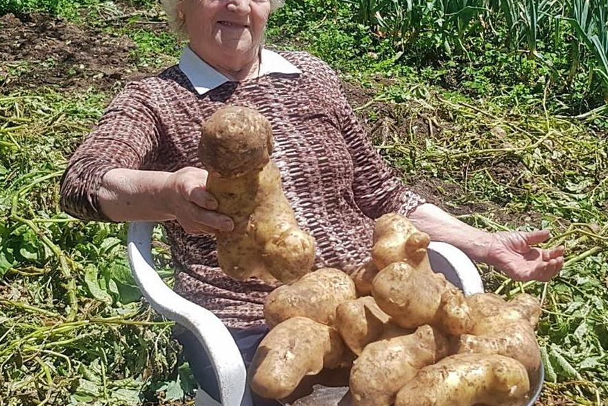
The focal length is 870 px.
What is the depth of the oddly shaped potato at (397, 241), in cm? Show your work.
Endpoints: (373, 241), (430, 241)
Actual size ≈ 9.7 cm
Size in pixels = 430 − 373 = 57 px
Depth = focal length × actual size ÷ size in pixels = 870 × 9.7 ÷ 57 = 148.1 cm
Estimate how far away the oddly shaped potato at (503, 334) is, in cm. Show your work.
Endpoints: (456, 352), (540, 352)
Actual size ≈ 13.7 cm
Size in pixels = 540 − 456 = 84 px
Depth = focal length × actual size ÷ size in pixels = 870 × 13.7 ÷ 84 = 141.9 cm
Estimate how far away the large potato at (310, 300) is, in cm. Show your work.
Endpoints: (265, 300), (357, 296)
Actual size ≈ 15.5 cm
Size in pixels = √((357 − 265)² + (300 − 296)²) = 92 px
Depth = focal length × actual size ÷ size in pixels = 870 × 15.5 ÷ 92 = 146.6 cm
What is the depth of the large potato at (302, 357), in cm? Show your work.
Endpoints: (250, 383), (335, 329)
Actual size ≈ 15.9 cm
Size in pixels = √((335 − 250)² + (383 − 329)²) = 101 px
Depth = focal length × actual size ÷ size in pixels = 870 × 15.9 ÷ 101 = 137.0 cm
